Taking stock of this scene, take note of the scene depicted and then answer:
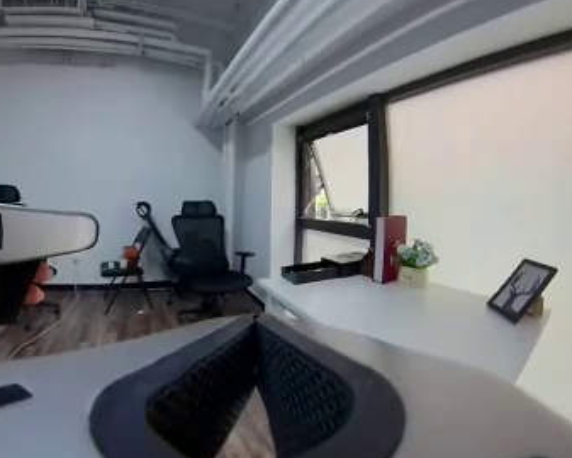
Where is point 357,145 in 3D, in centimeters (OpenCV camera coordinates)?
(55.6, -63.2, 188.0)

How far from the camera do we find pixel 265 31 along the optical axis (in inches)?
43.45

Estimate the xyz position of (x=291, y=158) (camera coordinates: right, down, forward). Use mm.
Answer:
(53, -637, 2271)

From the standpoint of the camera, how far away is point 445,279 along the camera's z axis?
1.291 metres

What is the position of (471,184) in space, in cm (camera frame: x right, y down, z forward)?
(92.4, -19.6, 113.9)

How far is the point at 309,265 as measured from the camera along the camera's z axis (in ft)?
3.964

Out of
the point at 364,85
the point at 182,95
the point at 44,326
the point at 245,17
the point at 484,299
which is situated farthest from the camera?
the point at 182,95

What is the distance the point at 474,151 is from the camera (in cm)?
110.1

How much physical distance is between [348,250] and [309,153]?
0.955m

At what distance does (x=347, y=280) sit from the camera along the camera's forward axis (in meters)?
1.096

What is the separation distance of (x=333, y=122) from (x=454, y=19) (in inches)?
45.85

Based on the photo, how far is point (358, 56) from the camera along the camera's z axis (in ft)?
4.115

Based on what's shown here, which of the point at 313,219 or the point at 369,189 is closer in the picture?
the point at 369,189

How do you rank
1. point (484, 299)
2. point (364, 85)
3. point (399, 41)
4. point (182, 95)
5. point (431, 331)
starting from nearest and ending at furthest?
point (431, 331), point (484, 299), point (399, 41), point (364, 85), point (182, 95)

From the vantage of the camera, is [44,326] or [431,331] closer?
[431,331]

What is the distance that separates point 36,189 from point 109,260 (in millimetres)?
1119

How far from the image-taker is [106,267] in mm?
2103

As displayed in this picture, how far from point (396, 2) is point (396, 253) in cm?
116.4

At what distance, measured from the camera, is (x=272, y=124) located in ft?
7.136

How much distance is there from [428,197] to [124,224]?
9.140 ft

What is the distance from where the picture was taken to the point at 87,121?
84.05 inches

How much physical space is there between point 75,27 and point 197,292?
2.789 meters

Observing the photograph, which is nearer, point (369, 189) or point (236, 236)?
point (369, 189)
